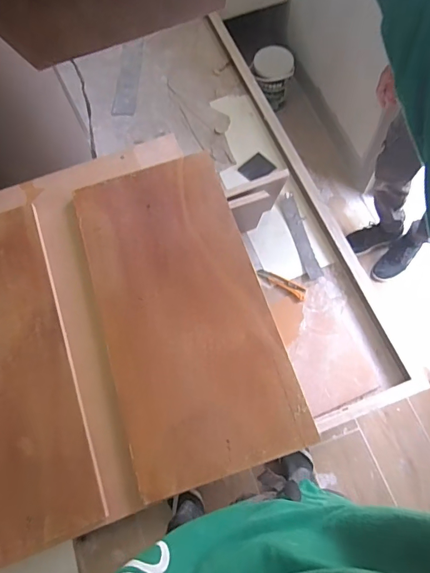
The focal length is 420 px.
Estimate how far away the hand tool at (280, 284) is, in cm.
125.5
